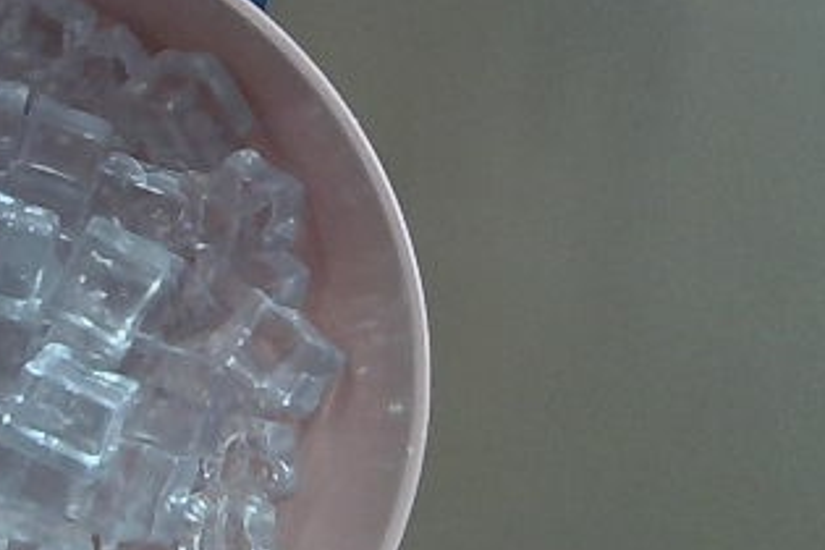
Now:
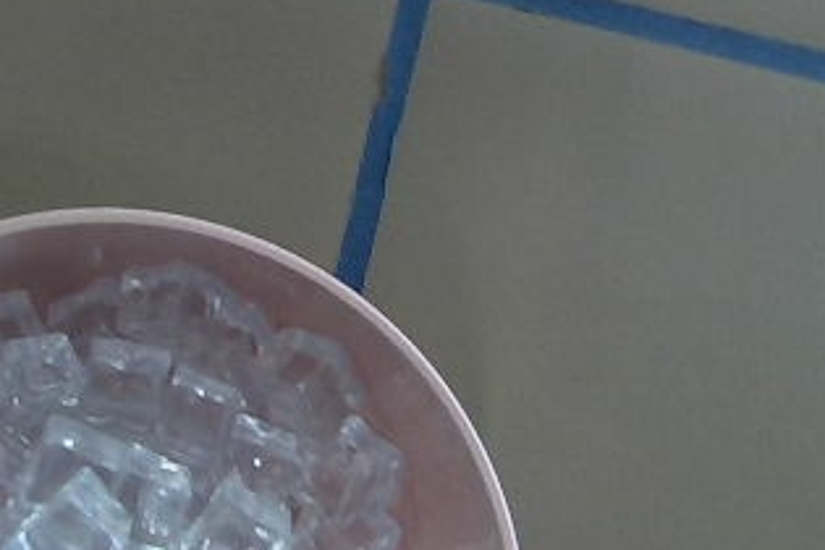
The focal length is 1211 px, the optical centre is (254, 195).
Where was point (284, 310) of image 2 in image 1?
[158, 29]
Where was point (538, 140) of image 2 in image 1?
out of view
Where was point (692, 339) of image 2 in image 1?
[640, 55]
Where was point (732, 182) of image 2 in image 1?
out of view
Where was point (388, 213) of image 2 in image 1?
out of view
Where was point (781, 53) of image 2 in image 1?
out of view
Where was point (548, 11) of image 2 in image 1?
out of view
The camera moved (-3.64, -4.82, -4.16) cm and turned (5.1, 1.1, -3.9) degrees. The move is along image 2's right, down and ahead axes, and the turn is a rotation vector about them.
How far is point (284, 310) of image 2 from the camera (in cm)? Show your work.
Match in image 1: (158, 29)
Lens distortion: small
Corrected for the turn = (158, 29) rotated by (-5.1, -1.1, 3.9) degrees = (143, 131)
Parallax in y = 131 - 310 = -179 px
Pixels from centre = 131 - 195 = -64 px
Depth = (focal length × move down - pixels from centre × move ahead) / parallax = (1211 × (-4.82) - (-64) × (-4.16)) / (-179) = (-5837.02 - 266.24) / (-179) = -6103.26 / (-179) = 34.1 cm
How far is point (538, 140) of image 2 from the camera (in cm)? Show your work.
Match in image 1: out of view, so can't triangulate
Depth ≈ 39.1 cm
